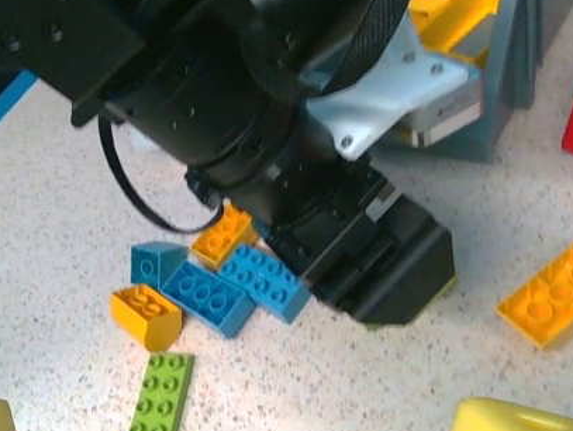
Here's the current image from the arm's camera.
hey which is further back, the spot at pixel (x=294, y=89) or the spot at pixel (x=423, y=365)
The spot at pixel (x=423, y=365)

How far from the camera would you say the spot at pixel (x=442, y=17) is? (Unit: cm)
About 47.6 cm

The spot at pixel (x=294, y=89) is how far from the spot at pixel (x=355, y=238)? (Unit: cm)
About 7.7 cm

